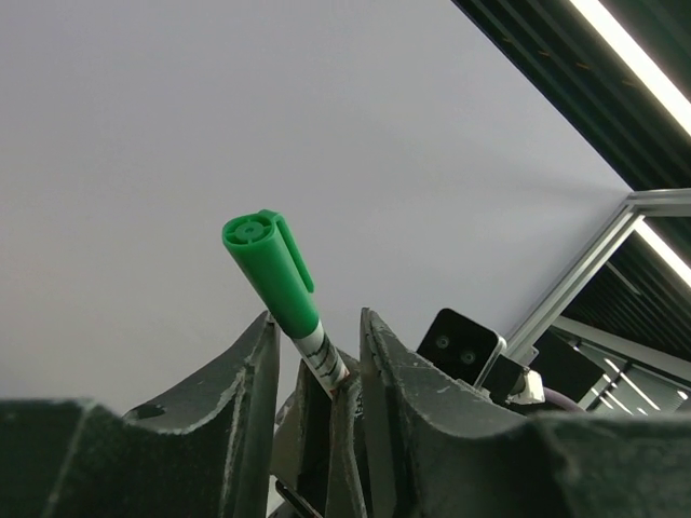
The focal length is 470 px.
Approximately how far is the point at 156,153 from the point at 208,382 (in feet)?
2.209

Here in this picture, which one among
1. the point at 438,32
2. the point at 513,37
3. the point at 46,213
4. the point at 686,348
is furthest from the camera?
the point at 686,348

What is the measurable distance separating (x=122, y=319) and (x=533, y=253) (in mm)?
674

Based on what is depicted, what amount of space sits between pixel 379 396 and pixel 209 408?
0.123ft

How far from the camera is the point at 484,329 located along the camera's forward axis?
28.4 centimetres

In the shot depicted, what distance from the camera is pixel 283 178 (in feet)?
2.355

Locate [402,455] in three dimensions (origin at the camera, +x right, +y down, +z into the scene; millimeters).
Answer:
(9, 30, 72)

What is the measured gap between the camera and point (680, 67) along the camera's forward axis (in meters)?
2.078

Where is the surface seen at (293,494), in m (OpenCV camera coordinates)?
(-0.023, 0.102, 0.200)

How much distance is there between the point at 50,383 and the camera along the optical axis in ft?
2.261

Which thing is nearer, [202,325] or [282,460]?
[282,460]

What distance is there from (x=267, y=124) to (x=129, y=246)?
0.921 ft

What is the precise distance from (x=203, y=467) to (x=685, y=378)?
527.8 cm

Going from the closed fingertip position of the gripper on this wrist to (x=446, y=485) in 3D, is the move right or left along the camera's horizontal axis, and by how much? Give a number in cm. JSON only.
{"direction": "right", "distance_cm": 2.0}

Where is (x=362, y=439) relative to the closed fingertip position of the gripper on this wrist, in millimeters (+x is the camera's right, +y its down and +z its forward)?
(15, 45, 18)

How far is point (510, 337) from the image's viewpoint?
0.808 meters

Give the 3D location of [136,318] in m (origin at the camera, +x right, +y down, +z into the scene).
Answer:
(-0.323, 0.093, 0.702)

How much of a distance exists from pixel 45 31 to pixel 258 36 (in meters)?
0.306

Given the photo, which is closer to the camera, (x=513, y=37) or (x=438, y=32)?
(x=438, y=32)

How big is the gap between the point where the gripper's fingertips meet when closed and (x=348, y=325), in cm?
61.5

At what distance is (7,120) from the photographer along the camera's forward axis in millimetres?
645

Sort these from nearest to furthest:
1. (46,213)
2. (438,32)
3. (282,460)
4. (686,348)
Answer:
(282,460)
(46,213)
(438,32)
(686,348)

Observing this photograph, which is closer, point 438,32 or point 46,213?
point 46,213

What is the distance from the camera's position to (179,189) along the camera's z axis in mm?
694

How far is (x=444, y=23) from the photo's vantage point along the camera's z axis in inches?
28.91

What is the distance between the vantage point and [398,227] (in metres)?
0.755

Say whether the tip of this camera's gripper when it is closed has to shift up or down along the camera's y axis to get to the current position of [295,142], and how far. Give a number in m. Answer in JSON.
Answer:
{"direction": "up", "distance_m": 0.198}
